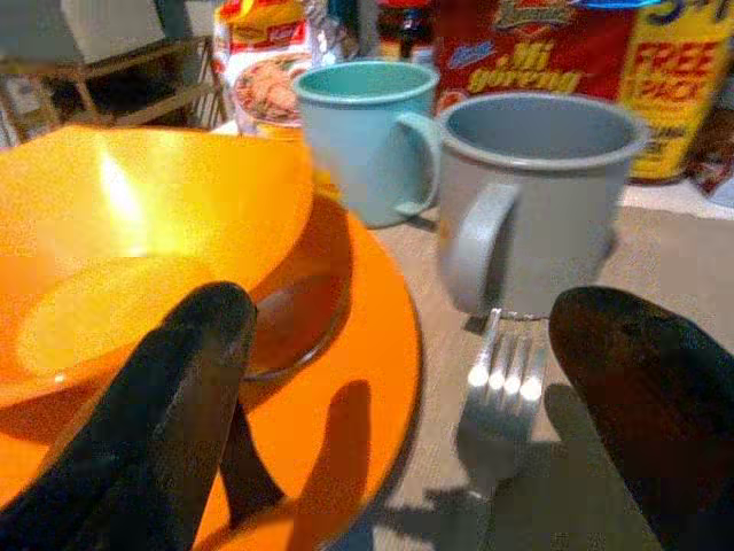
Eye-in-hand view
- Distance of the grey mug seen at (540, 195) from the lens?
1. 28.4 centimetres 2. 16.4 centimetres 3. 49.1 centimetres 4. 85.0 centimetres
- 2.
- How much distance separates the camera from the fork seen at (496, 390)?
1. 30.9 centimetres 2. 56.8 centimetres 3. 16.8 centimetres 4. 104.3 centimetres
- 3.
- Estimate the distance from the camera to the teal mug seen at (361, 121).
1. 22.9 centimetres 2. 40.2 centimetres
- 1.
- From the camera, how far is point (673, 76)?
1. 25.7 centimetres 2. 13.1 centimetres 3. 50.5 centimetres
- 1.
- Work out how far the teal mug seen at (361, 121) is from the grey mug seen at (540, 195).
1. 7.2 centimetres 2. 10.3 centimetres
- 2.
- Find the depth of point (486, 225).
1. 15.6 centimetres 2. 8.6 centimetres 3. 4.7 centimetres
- 1.
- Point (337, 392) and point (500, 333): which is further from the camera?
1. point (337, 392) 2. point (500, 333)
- 2.
